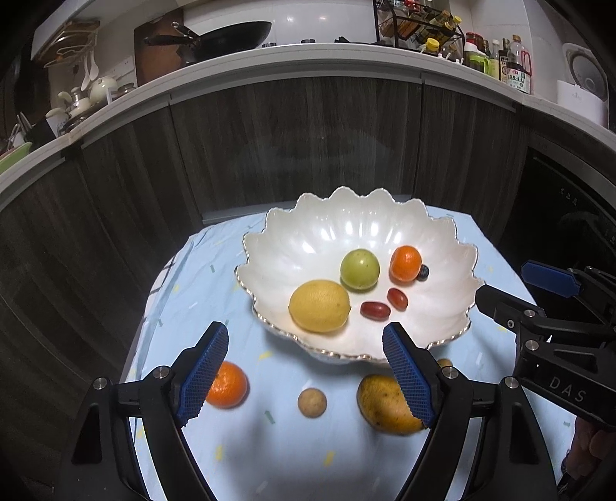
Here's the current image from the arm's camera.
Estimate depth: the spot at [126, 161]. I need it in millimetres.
454 millimetres.

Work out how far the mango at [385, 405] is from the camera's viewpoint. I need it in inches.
6.2 inches.

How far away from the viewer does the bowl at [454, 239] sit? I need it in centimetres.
26.5 centimetres.

